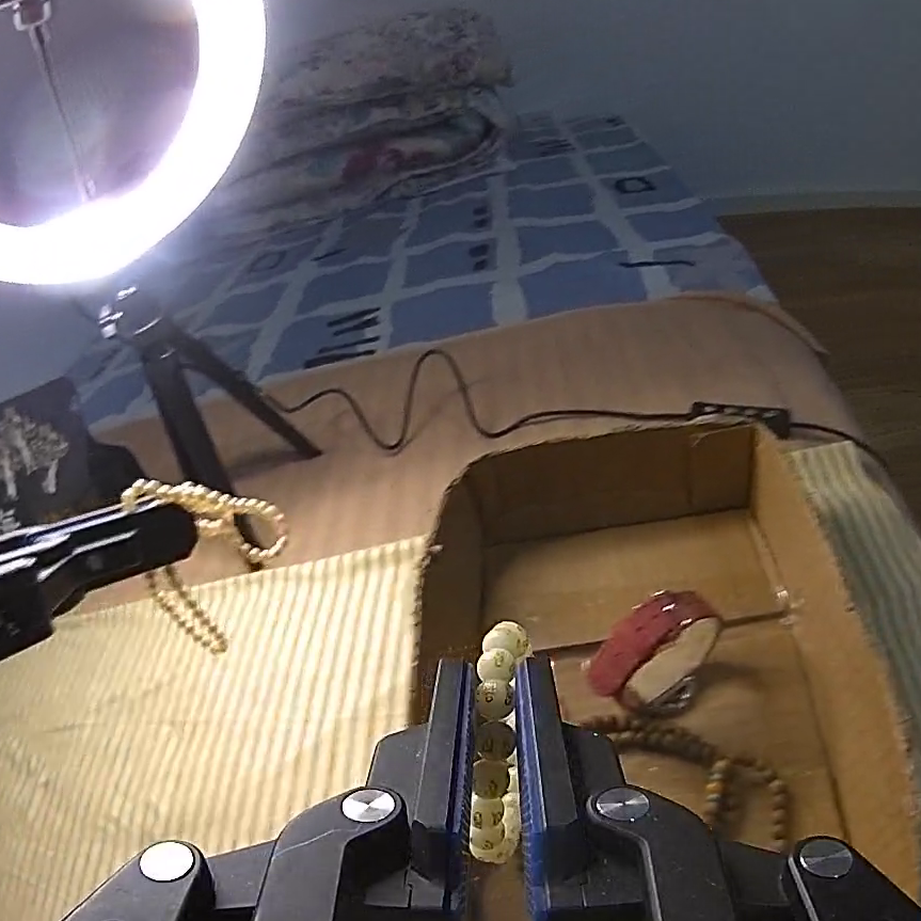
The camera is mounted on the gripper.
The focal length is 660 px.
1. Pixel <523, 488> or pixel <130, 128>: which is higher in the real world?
Pixel <130, 128>.
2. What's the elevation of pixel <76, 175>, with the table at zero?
27.3 cm.
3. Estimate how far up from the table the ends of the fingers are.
16.1 cm.
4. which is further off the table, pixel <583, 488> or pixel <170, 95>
Pixel <170, 95>.
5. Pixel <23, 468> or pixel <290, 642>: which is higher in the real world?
Pixel <23, 468>.
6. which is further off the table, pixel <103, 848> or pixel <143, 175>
Pixel <143, 175>.
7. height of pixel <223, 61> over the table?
29.8 cm.
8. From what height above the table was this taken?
27.3 cm.
